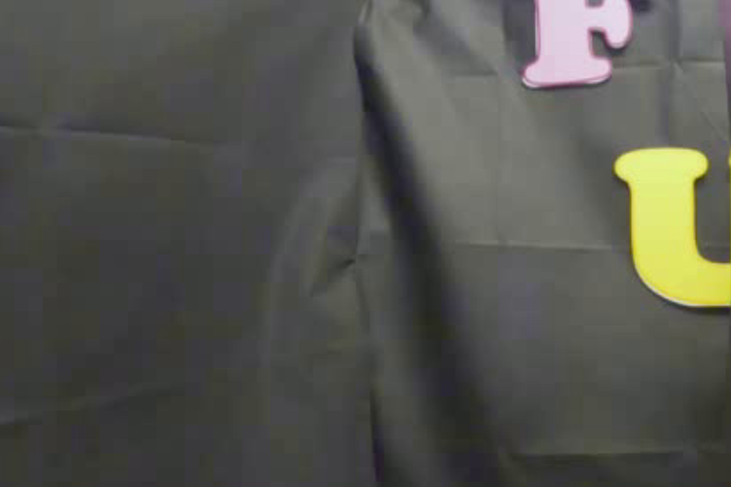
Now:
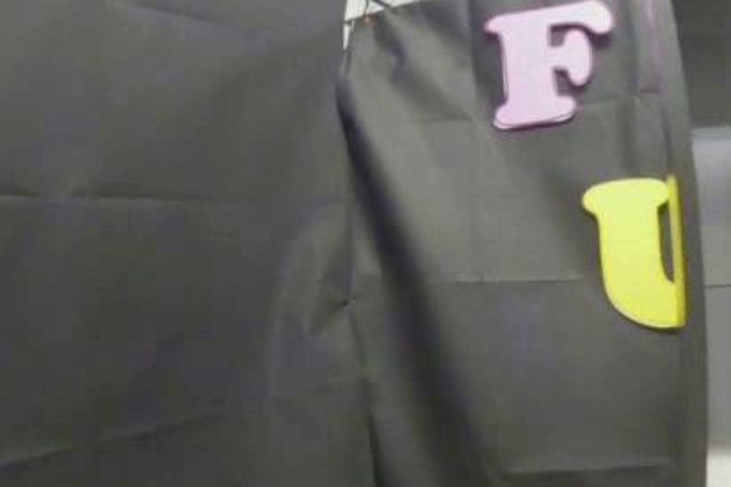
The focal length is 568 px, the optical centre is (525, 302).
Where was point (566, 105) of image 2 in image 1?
[601, 67]
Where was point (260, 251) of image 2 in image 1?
[265, 202]
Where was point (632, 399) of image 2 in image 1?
[657, 379]
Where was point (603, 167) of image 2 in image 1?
[639, 134]
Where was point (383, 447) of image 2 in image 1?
[382, 416]
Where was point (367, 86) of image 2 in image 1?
[388, 35]
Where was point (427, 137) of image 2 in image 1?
[450, 91]
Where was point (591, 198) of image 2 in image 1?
[624, 165]
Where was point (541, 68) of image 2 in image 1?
[577, 28]
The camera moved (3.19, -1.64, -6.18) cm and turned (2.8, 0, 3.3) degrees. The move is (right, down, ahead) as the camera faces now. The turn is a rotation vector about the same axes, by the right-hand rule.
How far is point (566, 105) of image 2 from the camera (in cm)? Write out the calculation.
Same point in image 1: (601, 67)
Lens distortion: too large to triangulate
Estimated depth ≈ 106.5 cm
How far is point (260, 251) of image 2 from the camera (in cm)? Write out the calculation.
Same point in image 1: (265, 202)
Lens distortion: too large to triangulate
Estimated depth ≈ 94.3 cm
